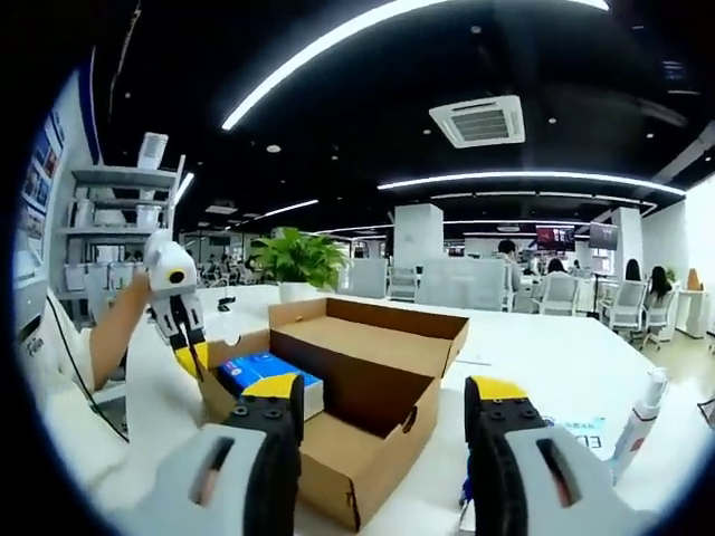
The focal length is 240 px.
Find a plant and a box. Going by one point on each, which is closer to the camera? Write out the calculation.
Plant: at (296, 257), depth ≈ 82.2 cm
Box: at (381, 360), depth ≈ 26.9 cm
Compare the depths: 26.9 < 82.2
Closer to the camera: box
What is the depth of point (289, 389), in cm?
8.2
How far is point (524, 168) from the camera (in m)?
2.928
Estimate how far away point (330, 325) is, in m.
0.420
